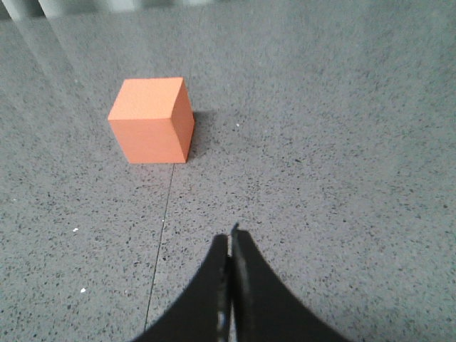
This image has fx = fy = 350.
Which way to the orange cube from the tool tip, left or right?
left
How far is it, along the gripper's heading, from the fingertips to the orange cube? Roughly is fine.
21 cm
